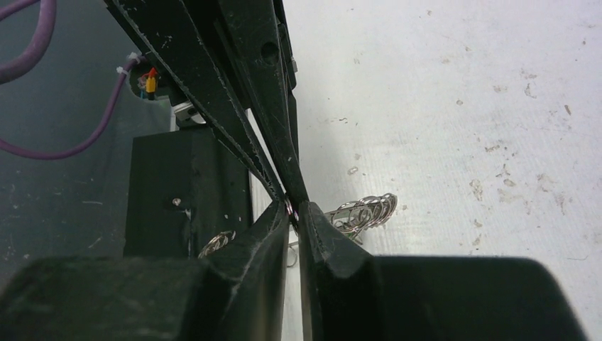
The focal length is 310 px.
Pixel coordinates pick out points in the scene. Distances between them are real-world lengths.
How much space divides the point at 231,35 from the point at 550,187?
1.086 ft

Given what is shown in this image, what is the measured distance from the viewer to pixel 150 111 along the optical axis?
378 mm

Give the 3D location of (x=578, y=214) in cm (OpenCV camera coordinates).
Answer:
(26.2, 4.2, 28.6)

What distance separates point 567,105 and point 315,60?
28.1 centimetres

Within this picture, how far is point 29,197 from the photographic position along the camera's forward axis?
35.0cm

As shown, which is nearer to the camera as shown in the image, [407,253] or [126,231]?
[407,253]

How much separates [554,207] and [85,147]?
50.6 cm

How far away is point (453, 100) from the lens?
0.343m

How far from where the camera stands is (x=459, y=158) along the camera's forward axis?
317 mm

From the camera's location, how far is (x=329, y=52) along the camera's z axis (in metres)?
0.384

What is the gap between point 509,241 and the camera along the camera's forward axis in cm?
28.3

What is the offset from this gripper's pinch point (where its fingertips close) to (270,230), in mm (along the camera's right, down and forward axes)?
(-7, 2, -45)

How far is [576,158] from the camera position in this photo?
0.305m

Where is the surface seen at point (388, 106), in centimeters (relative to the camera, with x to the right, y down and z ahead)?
(10.2, -7.2, 34.8)

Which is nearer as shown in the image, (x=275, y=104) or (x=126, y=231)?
(x=275, y=104)

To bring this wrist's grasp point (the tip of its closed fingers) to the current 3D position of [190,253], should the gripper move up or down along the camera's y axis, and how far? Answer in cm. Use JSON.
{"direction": "down", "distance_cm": 6.5}

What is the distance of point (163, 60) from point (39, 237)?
0.331 meters

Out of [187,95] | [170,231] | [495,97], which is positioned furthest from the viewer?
[495,97]

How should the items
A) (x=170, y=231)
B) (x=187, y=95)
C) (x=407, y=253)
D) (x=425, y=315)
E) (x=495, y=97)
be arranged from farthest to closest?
(x=495, y=97), (x=170, y=231), (x=407, y=253), (x=187, y=95), (x=425, y=315)

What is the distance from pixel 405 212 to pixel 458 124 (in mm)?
117

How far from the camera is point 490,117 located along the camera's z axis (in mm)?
331

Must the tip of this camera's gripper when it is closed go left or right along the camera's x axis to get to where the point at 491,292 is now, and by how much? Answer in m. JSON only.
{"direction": "right", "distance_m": 0.023}

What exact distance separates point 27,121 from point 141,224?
0.229 meters

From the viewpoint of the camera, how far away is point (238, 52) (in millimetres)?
127

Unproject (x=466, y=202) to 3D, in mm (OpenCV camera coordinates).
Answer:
(164, 32, 300)

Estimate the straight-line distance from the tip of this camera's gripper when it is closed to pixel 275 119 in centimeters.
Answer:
4.3
